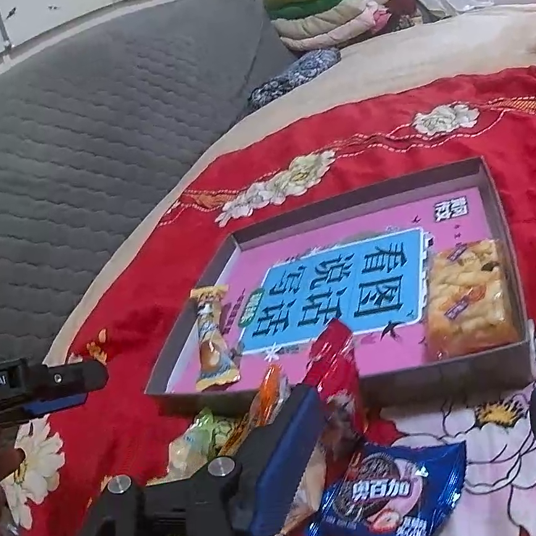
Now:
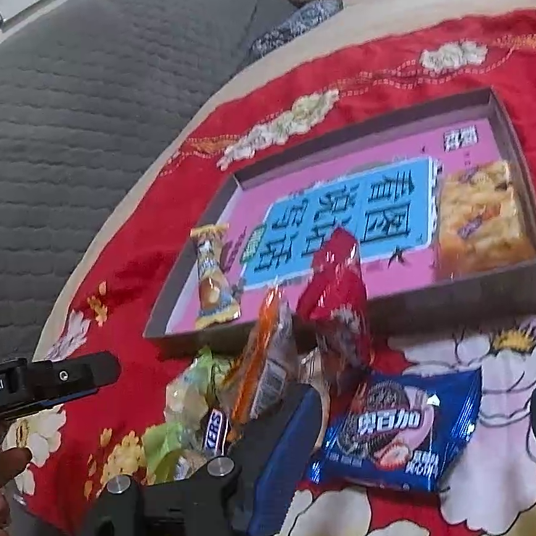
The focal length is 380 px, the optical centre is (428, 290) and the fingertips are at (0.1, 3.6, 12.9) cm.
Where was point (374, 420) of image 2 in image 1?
[367, 487]
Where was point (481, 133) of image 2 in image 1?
[472, 204]
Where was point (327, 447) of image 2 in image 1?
[324, 510]
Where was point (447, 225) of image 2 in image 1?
[435, 306]
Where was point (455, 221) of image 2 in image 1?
[443, 303]
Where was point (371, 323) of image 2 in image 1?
[364, 398]
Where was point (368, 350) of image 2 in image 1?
[362, 422]
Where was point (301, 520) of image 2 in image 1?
out of view
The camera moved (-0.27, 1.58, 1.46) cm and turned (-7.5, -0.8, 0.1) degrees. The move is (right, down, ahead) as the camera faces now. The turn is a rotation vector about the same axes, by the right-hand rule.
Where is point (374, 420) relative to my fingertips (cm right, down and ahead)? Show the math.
Match in image 1: (367, 487)
Lens distortion: too large to triangulate
Depth by eye ≈ 16.7 cm
Right of the camera ≈ -2.5 cm
Down from the camera ≈ 6.0 cm
Offset = (right, down, depth) - fingertips = (-2.5, 6.0, 16.7) - (0.1, 3.6, 12.9) = (-2.6, 2.4, 3.8) cm
Between the fingers? no
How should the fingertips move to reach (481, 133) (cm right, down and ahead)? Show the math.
Match in image 1: (472, 204)
Lens distortion: too large to triangulate
Depth by eye ≈ 31.3 cm
Right of the camera ≈ 4.7 cm
Down from the camera ≈ -13.8 cm
Offset = (right, down, depth) - fingertips = (4.7, -13.8, 31.3) - (0.1, 3.6, 12.9) = (4.6, -17.4, 18.4) cm
Between the fingers? no
